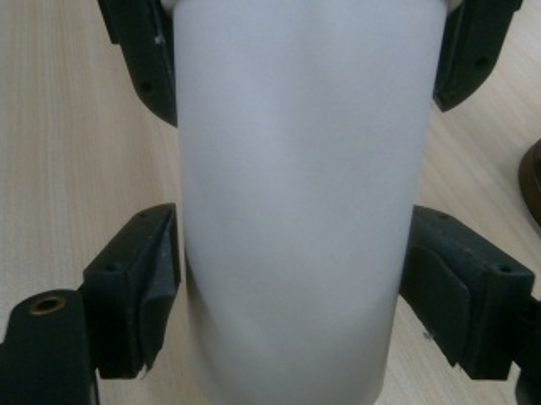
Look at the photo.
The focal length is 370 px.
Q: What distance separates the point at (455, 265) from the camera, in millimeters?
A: ~70 millimeters.
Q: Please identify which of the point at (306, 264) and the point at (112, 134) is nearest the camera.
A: The point at (306, 264).
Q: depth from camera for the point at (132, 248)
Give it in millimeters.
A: ~69 millimeters.
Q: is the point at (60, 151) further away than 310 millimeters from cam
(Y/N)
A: N.
